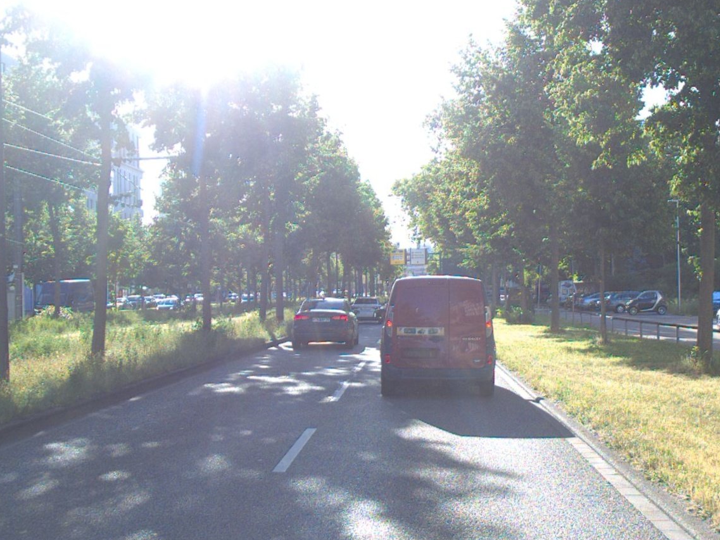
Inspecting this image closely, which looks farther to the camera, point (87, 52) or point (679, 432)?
point (87, 52)

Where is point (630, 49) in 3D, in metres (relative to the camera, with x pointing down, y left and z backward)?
(-3.50, -4.48, -16.71)

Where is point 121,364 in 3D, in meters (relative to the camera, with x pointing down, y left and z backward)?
(1.42, 3.70, -16.32)

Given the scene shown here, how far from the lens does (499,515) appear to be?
23.1 feet

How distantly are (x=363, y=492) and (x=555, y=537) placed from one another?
192cm

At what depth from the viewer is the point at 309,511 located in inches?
286

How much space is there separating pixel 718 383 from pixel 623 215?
1259cm

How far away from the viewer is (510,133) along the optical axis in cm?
3769

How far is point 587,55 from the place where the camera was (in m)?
20.2

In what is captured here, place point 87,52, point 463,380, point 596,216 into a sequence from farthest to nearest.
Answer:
point 596,216, point 87,52, point 463,380

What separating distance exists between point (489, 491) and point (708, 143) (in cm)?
1212

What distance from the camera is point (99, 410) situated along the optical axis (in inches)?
539

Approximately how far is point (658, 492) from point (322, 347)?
21.5m

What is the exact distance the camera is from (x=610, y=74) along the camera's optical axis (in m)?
18.9

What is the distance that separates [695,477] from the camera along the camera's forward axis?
302 inches

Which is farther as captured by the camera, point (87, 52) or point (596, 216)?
point (596, 216)

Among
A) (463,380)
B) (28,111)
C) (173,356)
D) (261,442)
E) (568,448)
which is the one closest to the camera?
(568,448)

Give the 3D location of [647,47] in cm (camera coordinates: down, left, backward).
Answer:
(-334, -450, -1579)

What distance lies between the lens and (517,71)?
3714cm

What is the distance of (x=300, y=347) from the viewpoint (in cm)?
2890

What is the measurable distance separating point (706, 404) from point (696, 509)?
5.84 m

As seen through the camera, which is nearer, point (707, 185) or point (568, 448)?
point (568, 448)

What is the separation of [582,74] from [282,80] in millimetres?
11190
